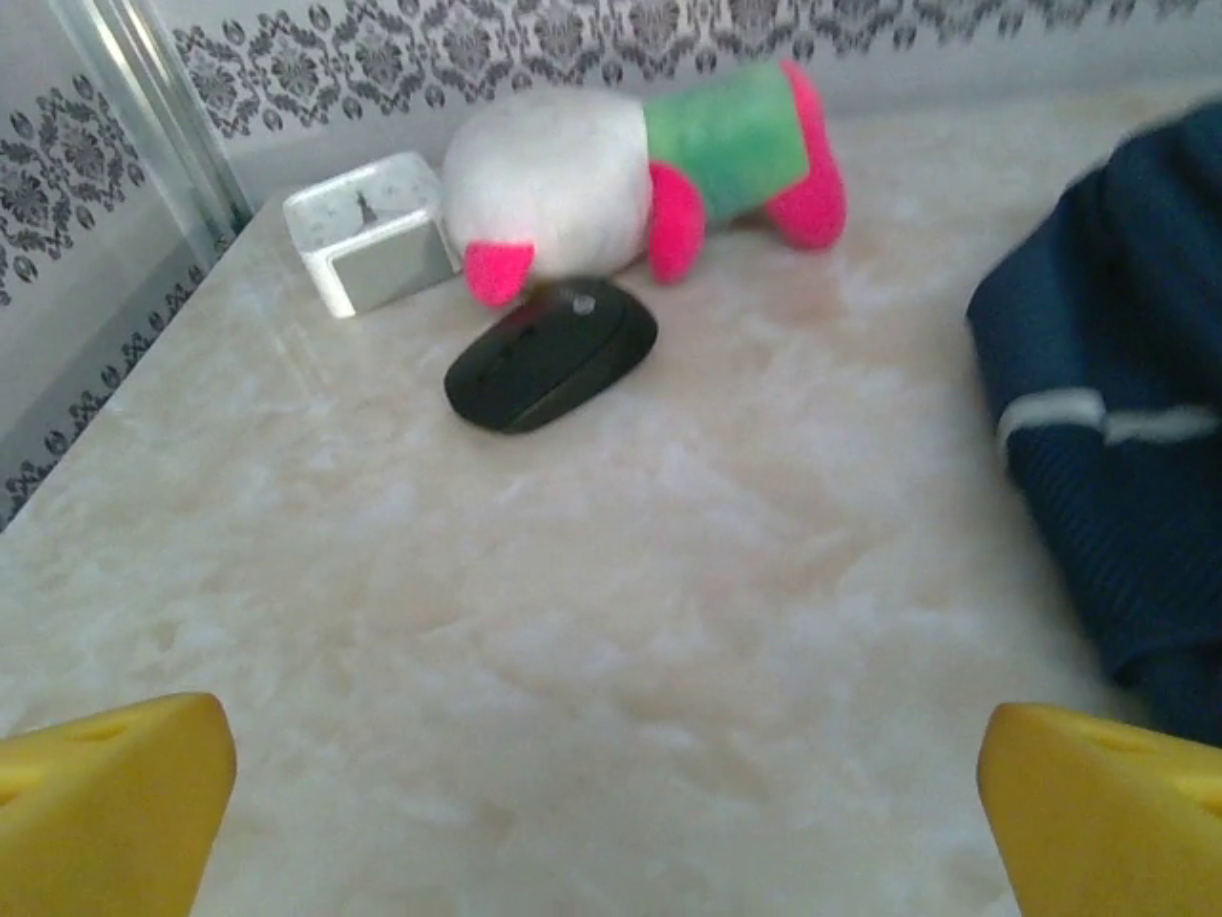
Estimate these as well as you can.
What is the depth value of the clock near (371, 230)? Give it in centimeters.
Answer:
37.6
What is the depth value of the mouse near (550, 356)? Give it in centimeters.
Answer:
30.8
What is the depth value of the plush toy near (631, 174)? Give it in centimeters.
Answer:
34.2
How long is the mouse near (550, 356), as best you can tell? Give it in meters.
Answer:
0.087
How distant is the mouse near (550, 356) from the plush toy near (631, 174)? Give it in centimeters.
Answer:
10.0
